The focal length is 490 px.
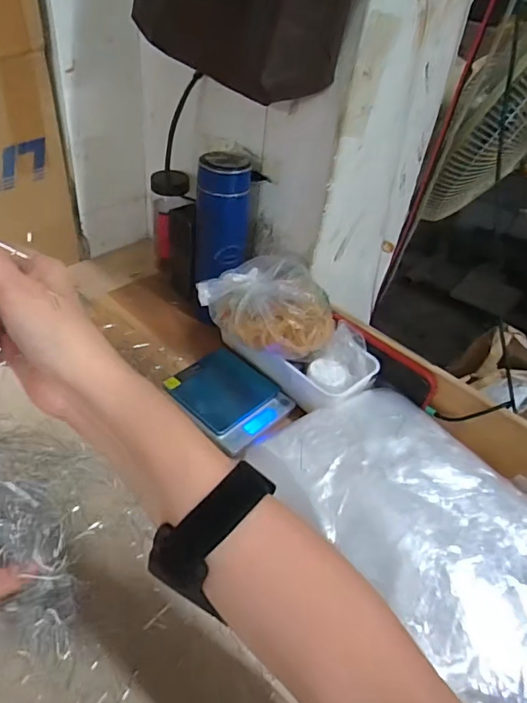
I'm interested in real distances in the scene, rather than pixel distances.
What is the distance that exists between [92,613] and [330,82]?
0.520 metres

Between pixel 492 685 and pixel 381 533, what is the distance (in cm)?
11.9

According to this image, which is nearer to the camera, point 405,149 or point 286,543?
point 286,543

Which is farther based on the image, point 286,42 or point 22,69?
point 22,69

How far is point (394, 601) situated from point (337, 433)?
5.87 inches

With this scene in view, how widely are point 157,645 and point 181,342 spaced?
35.8 cm

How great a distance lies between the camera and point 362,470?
0.473 meters

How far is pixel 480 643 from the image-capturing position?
0.384 meters

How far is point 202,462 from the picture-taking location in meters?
0.256

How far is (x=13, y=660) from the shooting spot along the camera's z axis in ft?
1.193

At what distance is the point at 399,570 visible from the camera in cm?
41.3

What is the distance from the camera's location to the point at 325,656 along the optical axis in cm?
24.4

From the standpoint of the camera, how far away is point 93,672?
370 millimetres

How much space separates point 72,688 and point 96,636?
36 mm

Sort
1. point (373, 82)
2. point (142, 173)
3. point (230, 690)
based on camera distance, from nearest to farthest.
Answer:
point (230, 690) < point (373, 82) < point (142, 173)

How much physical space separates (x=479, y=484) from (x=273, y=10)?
0.454 metres

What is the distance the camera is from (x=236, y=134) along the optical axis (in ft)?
1.987

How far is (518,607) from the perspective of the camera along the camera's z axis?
1.298 ft

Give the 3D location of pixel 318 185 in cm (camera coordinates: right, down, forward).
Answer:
(6.1, -18.5, 54.5)

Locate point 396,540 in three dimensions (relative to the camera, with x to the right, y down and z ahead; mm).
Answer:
(109, 156, 423)

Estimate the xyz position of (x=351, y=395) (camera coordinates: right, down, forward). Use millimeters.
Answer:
(97, 47, 553)

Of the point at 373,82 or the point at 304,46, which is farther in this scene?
the point at 373,82

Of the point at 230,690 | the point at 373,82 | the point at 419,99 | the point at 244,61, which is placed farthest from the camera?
the point at 419,99
